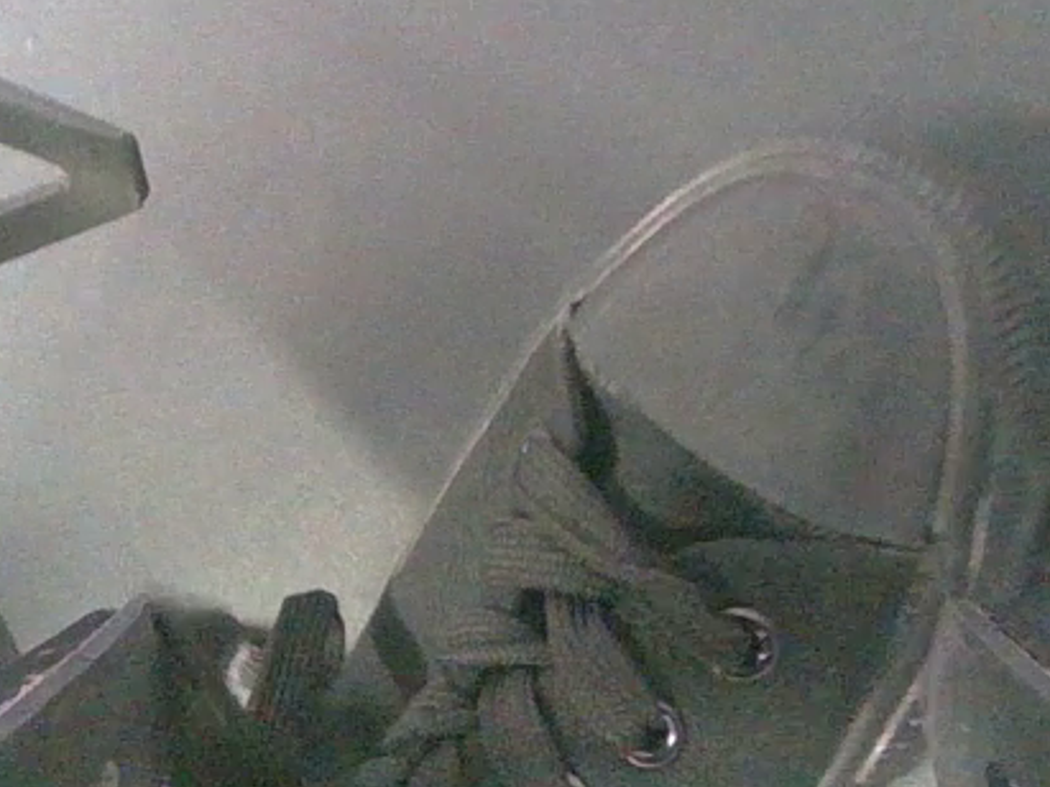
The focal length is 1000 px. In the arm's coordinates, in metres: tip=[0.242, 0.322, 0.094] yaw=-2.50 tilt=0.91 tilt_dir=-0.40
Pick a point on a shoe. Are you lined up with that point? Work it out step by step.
Shoe: pixel (627, 683)
Spot straight below the gripper: (710, 647)
Gap right in the picture ≈ -0.011 m
Gap up in the picture ≈ -0.004 m
Picture right, in the arm's axes = (cos(yaw), sin(yaw)) = (cos(-2.50), sin(-2.50)) = (-0.801, -0.598)
Picture up, in the arm's axes = (-sin(yaw), cos(yaw)) = (0.598, -0.801)
Move = gap right · picture right + gap up · picture up = -0.011 · (-0.801, -0.598) + (-0.004) · (0.598, -0.801) = (0.006, 0.010) m
Goal = tip + move = (0.242, 0.322) + (0.006, 0.010) = (0.248, 0.332) m
Length of the move = √(0.006² + 0.010²) = 0.012 m
Lined up (within 0.02 m)? 0.012 < 0.02, so yes
